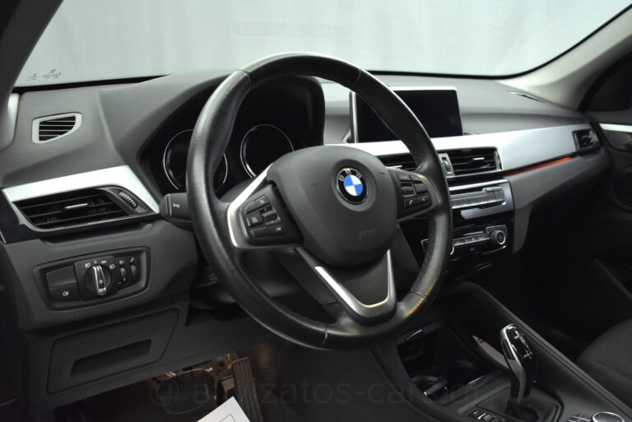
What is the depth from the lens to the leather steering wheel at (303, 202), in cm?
72.7
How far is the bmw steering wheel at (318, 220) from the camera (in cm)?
72.7
